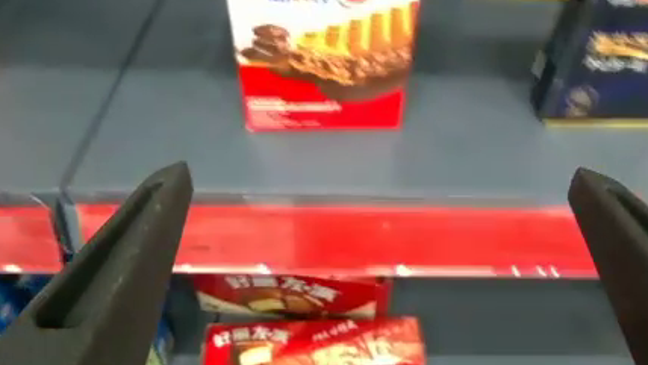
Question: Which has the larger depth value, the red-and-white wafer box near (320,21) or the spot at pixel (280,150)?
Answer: The spot at pixel (280,150)

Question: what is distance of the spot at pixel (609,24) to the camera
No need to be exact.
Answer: Roughly 28 cm

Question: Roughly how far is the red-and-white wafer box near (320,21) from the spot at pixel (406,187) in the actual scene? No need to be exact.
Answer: Roughly 10 cm

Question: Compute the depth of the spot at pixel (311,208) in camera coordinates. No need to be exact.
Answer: Roughly 28 cm

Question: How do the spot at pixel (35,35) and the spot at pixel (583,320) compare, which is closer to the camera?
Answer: The spot at pixel (35,35)

